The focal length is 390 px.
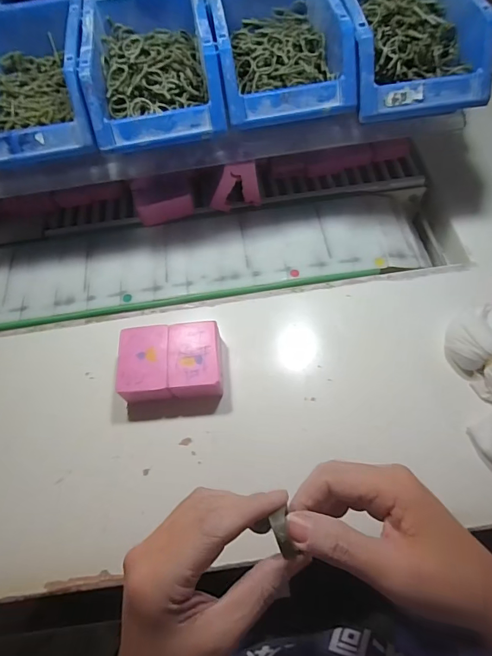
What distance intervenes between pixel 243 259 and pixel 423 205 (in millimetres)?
262

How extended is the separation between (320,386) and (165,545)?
8.86 inches

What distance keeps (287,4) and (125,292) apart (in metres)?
0.368

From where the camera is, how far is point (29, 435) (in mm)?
394

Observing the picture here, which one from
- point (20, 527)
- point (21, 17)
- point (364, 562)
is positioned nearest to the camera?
point (364, 562)

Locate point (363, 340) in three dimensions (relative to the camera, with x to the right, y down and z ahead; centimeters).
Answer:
(12.3, 1.3, 41.4)

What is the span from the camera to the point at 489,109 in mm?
577

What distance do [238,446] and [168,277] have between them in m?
0.207

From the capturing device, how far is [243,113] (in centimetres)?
37.3

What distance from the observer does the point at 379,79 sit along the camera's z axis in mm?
383

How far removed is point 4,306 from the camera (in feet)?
1.491

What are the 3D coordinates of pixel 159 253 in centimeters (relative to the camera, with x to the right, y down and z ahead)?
(-10.4, -8.9, 47.6)

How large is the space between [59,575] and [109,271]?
0.306 metres

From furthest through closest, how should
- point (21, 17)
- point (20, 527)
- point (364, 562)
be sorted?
1. point (21, 17)
2. point (20, 527)
3. point (364, 562)

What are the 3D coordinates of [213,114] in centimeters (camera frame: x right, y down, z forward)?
(-3.1, -19.9, 36.9)

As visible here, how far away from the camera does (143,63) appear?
386mm

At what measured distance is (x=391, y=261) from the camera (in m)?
0.447

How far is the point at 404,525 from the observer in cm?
21.3

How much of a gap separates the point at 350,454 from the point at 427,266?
240 mm

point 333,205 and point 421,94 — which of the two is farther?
point 333,205

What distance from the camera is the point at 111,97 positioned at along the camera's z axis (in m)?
0.385

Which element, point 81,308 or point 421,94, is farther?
point 81,308

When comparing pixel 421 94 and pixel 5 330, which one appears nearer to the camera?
pixel 421 94
